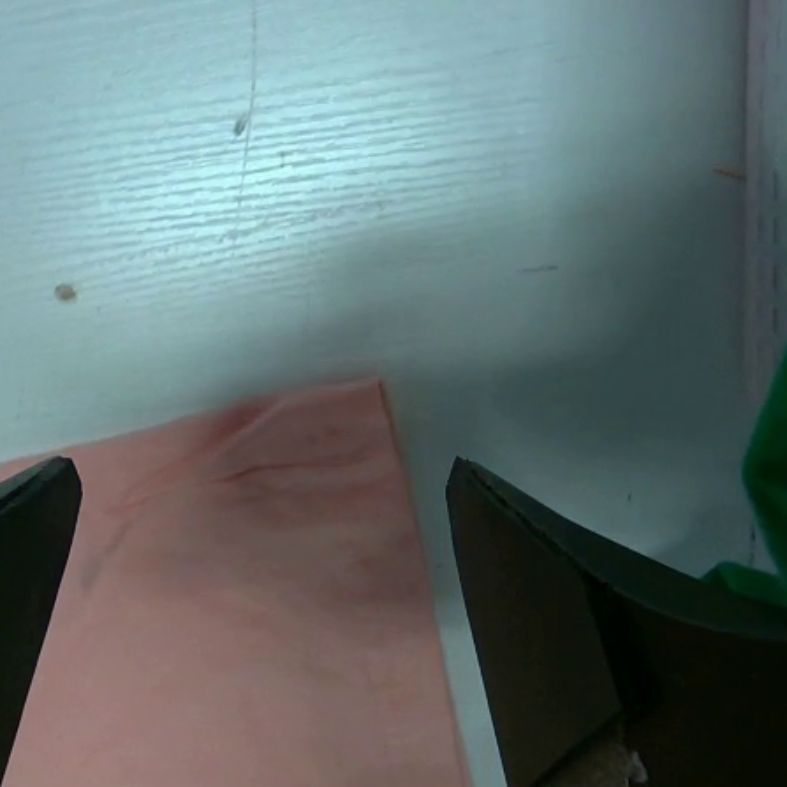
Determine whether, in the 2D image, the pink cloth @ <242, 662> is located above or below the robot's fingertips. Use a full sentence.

In the 2D image, the pink cloth @ <242, 662> is below the robot's fingertips.

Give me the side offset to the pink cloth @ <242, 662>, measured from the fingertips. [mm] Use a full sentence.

Measured left/right from the fingertips, the pink cloth @ <242, 662> sits 11 mm left.

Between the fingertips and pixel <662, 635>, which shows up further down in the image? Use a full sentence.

Pixel <662, 635> is further down in the image.

